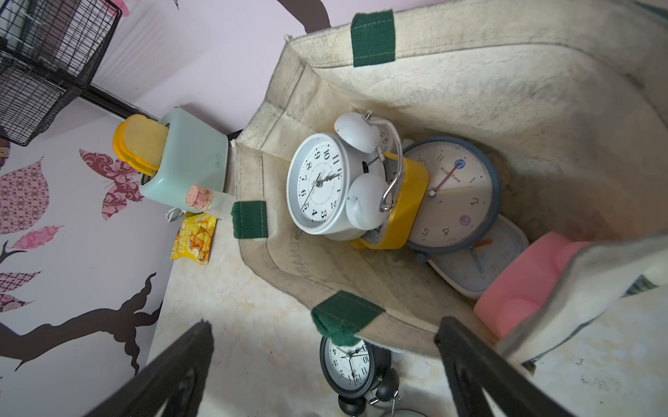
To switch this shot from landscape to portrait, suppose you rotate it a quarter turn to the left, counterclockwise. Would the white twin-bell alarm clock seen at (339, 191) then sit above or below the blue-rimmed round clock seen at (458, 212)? below
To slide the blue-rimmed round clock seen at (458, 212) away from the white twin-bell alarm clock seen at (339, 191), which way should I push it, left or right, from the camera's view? right
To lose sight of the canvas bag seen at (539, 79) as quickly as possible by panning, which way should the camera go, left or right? left
